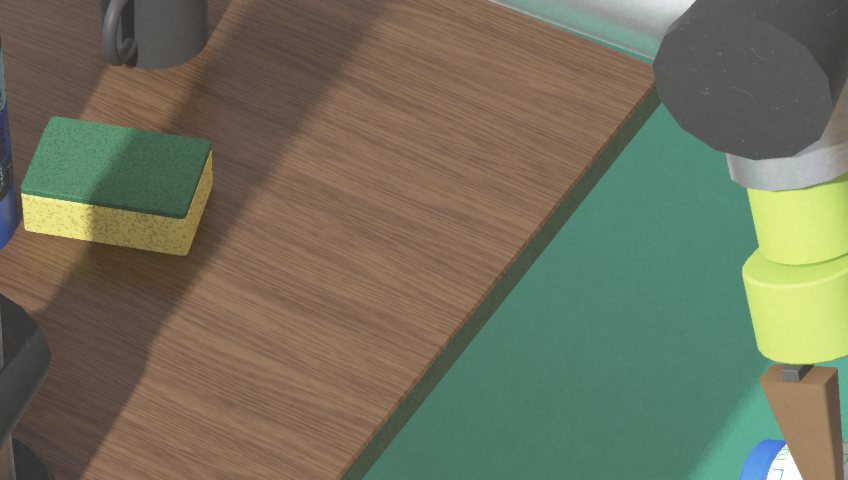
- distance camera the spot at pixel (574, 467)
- ~2.78 meters
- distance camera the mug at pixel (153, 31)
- ~2.19 meters
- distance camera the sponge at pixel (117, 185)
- ~2.08 meters
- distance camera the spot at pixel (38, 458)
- ~1.92 meters
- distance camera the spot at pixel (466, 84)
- ~2.21 meters
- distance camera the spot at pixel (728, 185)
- ~3.03 meters
